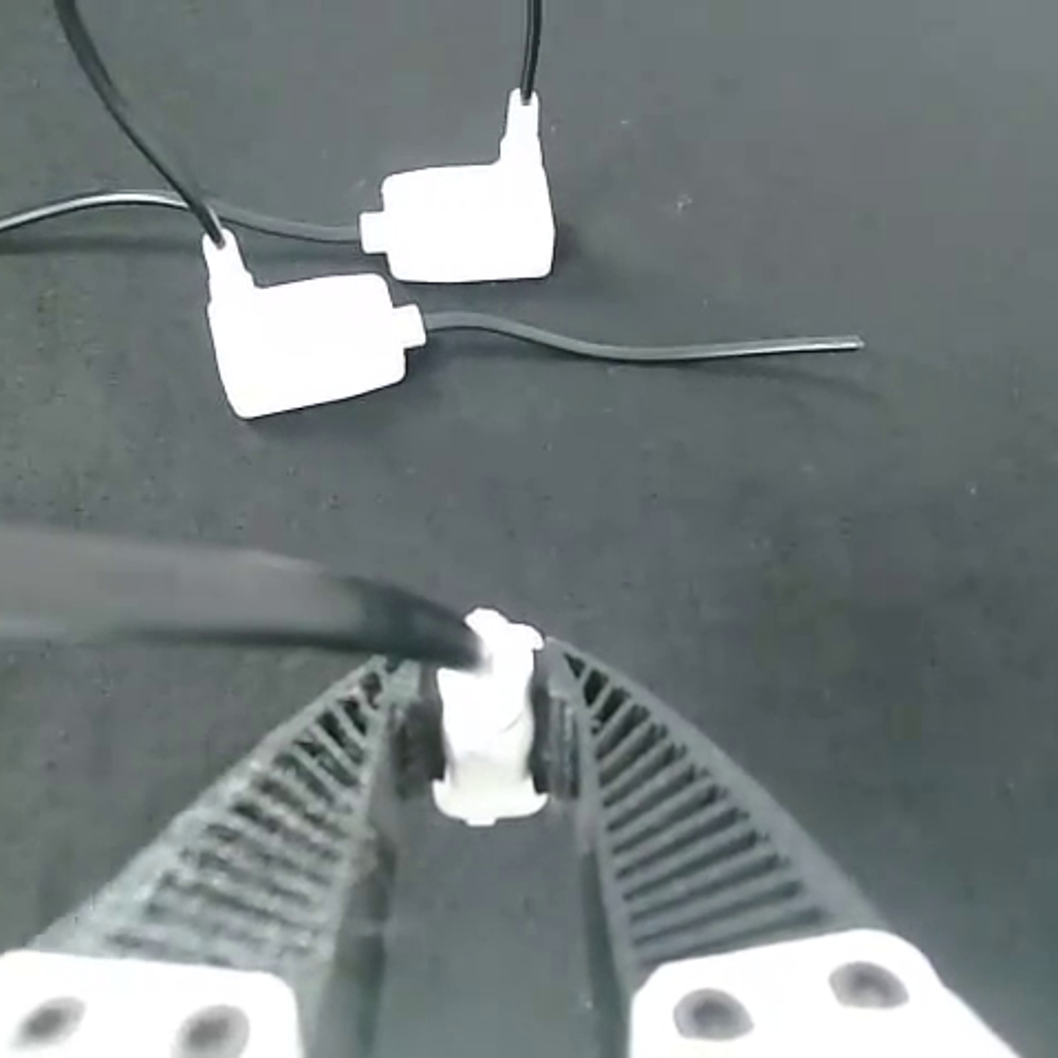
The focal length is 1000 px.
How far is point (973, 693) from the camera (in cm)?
25.6
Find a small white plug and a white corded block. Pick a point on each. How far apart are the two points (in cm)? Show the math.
Small white plug: pixel (488, 750), depth: about 12.1 cm
White corded block: pixel (311, 344), depth: about 26.4 cm
Offset in the image plane: about 9.2 cm
Depth offset = 26.4 - 12.1 = 14.3 cm
Distance = sqrt(offset in the image plane^2 + depth offset^2) = sqrt(9.2^2 + 14.3^2) = 17.0 cm
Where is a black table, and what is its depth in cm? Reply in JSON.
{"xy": [966, 549], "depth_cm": 26.9}
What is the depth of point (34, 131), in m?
0.30
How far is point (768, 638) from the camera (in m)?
0.26
